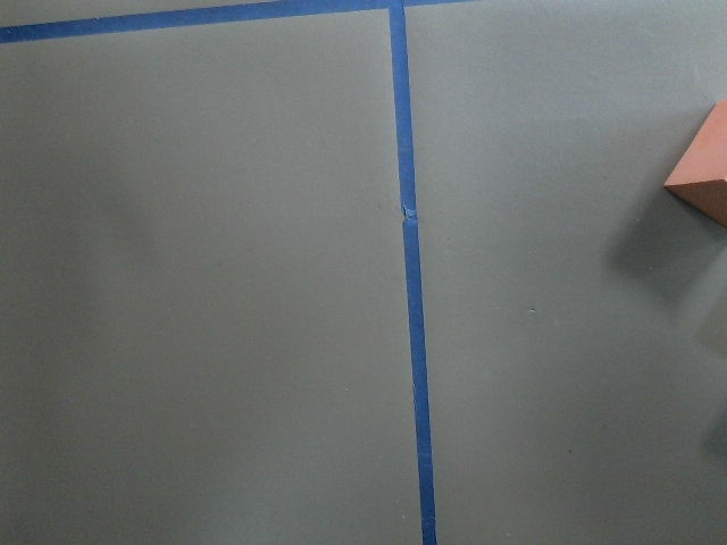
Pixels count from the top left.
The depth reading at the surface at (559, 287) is 34.3 cm.
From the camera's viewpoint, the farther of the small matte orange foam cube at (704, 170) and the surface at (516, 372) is the surface at (516, 372).
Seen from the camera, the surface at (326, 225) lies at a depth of 34.1 cm.
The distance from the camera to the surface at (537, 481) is 35.8 cm.
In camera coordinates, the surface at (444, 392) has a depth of 35.2 cm.
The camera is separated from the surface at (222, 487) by 36.3 cm.
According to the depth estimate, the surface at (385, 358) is 35.1 cm from the camera.
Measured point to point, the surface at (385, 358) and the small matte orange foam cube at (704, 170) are 21.9 cm apart.
